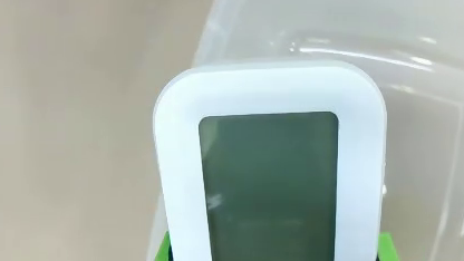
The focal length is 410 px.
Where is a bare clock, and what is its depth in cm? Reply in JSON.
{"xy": [269, 234], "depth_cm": 11.5}
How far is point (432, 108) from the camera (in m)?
0.280
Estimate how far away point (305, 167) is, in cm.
11.0
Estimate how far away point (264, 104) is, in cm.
10.6
